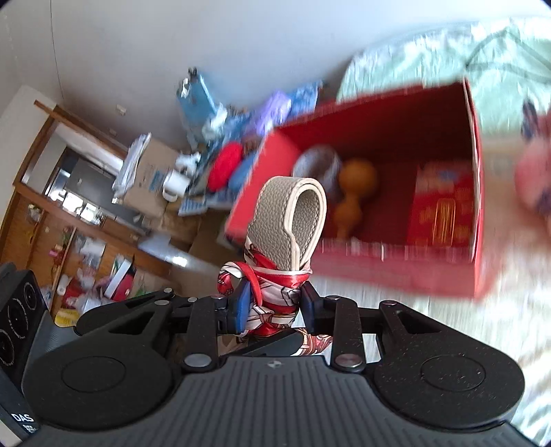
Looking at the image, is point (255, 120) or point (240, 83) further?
point (240, 83)

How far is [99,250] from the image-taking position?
2.084 m

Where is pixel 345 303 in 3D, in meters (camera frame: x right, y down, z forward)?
(0.026, 0.031, 0.092)

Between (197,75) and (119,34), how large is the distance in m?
0.441

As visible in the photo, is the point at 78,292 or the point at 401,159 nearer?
the point at 401,159

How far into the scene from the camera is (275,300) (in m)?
0.126

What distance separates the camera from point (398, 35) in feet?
1.477

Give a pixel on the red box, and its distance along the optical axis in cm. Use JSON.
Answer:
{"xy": [395, 268], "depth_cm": 17.8}

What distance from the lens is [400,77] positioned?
0.407m

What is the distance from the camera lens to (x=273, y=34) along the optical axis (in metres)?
0.603

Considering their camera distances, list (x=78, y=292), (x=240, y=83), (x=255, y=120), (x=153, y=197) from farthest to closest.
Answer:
1. (x=78, y=292)
2. (x=153, y=197)
3. (x=240, y=83)
4. (x=255, y=120)

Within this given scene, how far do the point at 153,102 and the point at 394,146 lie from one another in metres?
1.305

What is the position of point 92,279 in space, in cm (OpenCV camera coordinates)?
(-178.3, 55.4, 199.3)

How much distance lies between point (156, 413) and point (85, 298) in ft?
6.117

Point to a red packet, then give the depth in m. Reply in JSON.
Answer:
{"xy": [440, 206], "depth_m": 0.227}

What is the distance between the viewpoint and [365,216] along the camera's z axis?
0.336 meters

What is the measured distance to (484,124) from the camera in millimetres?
253

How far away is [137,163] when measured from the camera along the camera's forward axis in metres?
1.087

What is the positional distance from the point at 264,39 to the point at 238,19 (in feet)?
0.352
